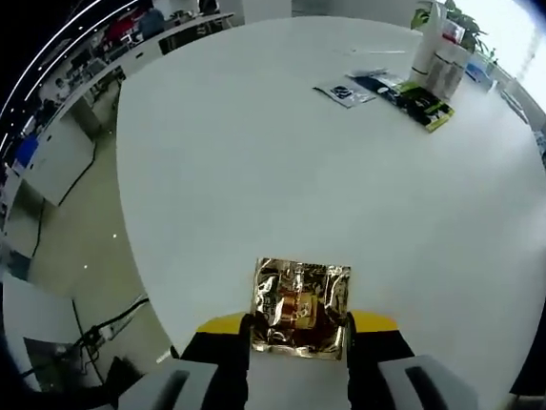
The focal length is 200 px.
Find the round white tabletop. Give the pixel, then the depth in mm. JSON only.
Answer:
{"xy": [295, 162], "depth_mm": 175}

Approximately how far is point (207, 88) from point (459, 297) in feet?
1.342

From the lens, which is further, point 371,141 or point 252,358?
point 371,141

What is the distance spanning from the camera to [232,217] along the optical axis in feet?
0.512

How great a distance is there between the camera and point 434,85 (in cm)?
20.8

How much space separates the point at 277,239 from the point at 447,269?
145mm

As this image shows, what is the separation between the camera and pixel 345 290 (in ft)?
0.364

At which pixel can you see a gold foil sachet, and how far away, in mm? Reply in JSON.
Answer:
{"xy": [301, 305], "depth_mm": 111}

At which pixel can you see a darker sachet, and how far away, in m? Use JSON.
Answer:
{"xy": [342, 92], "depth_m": 0.228}

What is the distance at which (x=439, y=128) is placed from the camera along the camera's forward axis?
19.3 cm

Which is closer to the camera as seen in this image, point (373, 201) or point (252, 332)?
point (252, 332)

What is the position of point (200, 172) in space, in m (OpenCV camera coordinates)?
(-0.070, -0.032, 0.184)

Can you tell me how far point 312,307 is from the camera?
0.109 meters

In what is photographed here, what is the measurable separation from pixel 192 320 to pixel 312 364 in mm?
90

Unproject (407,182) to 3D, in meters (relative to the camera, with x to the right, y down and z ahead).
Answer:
(0.122, -0.023, 0.155)

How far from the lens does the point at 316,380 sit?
0.092m

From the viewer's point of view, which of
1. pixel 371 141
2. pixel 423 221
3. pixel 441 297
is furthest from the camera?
pixel 371 141

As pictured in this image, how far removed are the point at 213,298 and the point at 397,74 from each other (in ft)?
1.432

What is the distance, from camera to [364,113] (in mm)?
205

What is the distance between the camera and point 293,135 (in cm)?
19.2
